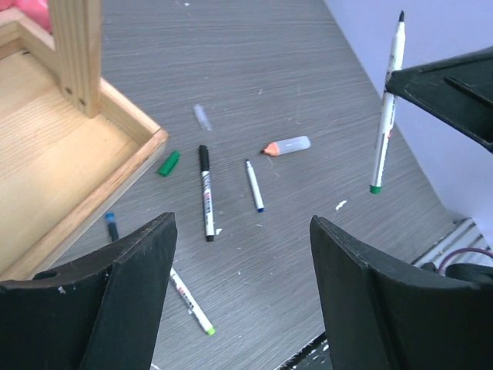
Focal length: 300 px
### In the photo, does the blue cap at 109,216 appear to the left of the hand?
yes

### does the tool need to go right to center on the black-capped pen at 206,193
no

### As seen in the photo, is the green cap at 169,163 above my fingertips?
yes

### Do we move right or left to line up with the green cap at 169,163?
left

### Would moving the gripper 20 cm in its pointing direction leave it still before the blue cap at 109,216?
no

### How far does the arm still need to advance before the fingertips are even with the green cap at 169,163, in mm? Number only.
204

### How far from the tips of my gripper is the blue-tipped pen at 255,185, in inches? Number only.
12.3

